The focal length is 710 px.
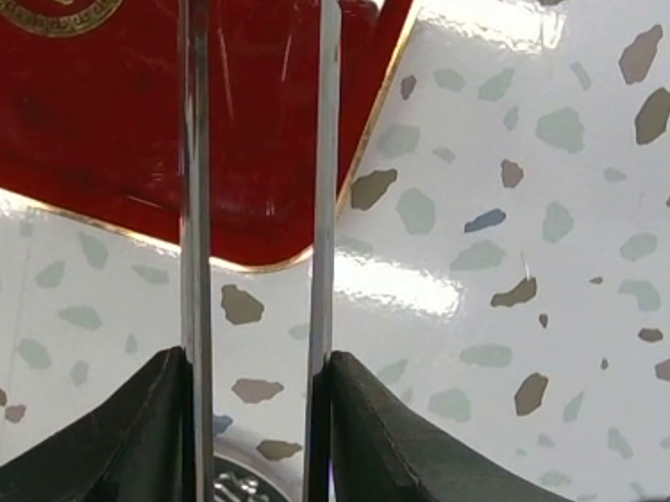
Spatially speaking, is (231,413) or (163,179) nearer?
(163,179)

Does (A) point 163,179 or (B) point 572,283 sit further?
(B) point 572,283

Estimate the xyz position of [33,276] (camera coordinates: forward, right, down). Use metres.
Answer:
(0.266, -0.119, 0.010)

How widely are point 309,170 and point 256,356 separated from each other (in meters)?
0.080

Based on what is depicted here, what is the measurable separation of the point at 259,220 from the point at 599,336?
0.483ft

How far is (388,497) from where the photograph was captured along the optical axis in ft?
0.270

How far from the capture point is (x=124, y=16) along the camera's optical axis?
0.239 metres

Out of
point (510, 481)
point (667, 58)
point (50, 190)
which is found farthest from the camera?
point (667, 58)

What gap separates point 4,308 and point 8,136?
0.070m

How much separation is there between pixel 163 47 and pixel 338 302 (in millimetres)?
117

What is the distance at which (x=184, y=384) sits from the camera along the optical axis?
0.439 feet

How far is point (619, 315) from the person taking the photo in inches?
11.62

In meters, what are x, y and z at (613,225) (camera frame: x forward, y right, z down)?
(0.283, 0.106, -0.009)

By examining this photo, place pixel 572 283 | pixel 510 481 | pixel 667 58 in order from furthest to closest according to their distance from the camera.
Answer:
pixel 572 283
pixel 667 58
pixel 510 481

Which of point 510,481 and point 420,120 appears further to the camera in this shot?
point 420,120

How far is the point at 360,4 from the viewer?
0.246 metres

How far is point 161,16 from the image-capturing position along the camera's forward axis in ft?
0.788

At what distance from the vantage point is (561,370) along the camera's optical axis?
30.1cm

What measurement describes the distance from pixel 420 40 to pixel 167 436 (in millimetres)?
184

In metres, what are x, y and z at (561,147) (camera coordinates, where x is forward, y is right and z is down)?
(0.271, 0.083, -0.038)

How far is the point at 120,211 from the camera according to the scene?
0.249 meters

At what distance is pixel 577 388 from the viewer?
304mm

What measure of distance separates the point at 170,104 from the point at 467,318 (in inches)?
5.63
